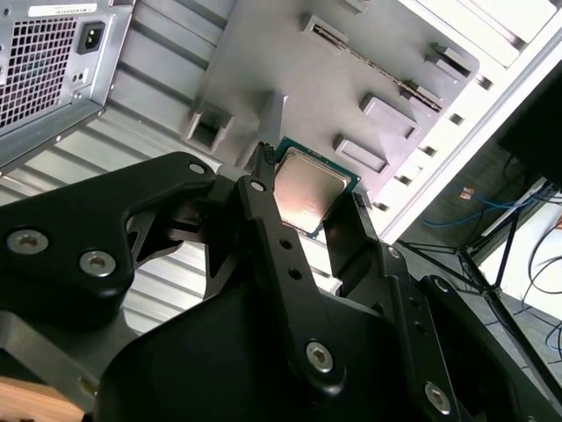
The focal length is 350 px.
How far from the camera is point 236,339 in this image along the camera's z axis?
0.067 m

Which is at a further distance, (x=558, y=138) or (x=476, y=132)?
(x=558, y=138)

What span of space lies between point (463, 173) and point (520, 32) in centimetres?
110.4

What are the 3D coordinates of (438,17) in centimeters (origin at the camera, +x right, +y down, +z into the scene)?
(13.7, -16.6, 29.7)

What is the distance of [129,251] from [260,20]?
287 mm

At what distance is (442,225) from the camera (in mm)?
1431

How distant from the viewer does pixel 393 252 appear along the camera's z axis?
119 millimetres

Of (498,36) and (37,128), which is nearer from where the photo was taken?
(37,128)

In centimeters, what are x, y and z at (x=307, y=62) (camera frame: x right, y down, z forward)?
(2.5, -13.3, 31.6)

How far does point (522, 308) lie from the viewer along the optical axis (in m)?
1.625

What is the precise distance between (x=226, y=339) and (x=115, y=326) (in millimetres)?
22

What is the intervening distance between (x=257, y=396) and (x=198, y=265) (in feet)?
1.344

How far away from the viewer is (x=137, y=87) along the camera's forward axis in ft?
1.107

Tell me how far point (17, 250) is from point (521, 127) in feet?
4.654

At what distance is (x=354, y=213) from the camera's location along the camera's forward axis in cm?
14.0

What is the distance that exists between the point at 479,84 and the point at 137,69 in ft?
1.074

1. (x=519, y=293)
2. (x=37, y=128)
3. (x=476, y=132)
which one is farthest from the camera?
(x=519, y=293)

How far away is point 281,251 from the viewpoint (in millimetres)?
85

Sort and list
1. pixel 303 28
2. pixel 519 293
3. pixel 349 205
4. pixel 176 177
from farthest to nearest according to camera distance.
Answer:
1. pixel 519 293
2. pixel 303 28
3. pixel 349 205
4. pixel 176 177

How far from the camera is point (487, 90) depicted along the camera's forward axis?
0.333 m

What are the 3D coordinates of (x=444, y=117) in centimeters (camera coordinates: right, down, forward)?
(16.5, -9.2, 34.7)

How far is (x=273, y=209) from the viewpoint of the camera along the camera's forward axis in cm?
10.2

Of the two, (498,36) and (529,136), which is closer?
(498,36)
